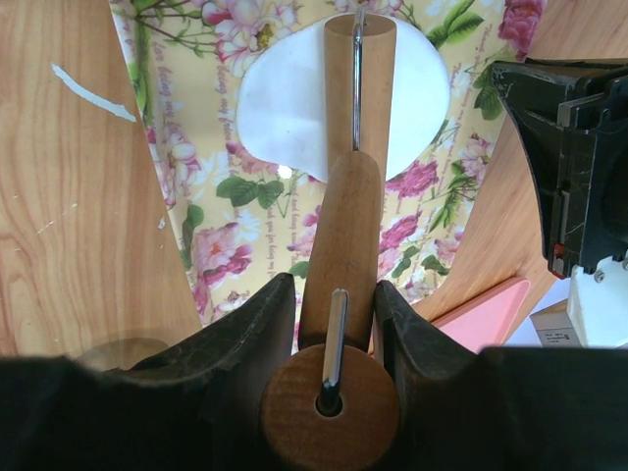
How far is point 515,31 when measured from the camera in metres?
0.234

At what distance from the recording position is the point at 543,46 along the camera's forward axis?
0.263m

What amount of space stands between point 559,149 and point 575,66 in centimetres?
4.3

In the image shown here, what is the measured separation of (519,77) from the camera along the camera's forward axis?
225 mm

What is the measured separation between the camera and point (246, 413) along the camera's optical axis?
83 millimetres

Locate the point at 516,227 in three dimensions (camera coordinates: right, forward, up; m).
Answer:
(0.211, 0.421, 0.009)

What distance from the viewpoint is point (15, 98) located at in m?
0.158

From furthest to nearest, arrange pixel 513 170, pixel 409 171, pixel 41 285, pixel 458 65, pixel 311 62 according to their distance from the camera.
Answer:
1. pixel 513 170
2. pixel 409 171
3. pixel 458 65
4. pixel 41 285
5. pixel 311 62

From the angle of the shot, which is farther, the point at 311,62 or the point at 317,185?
the point at 317,185

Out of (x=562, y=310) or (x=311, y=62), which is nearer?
(x=311, y=62)

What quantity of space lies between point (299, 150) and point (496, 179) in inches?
7.85

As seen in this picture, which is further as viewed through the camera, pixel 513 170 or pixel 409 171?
pixel 513 170

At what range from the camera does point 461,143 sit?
0.285 meters

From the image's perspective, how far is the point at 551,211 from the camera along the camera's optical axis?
22.1cm

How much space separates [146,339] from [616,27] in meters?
0.389

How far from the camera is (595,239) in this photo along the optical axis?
189 mm

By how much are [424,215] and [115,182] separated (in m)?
0.215

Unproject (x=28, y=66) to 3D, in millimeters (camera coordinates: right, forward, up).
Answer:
(-99, 153, 59)

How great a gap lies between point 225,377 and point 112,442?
0.031 m

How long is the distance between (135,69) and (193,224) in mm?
92

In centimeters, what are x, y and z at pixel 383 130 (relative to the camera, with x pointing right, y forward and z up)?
(3.2, 19.4, 4.9)

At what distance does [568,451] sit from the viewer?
2.8 centimetres

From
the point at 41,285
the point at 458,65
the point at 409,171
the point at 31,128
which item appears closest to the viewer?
the point at 31,128
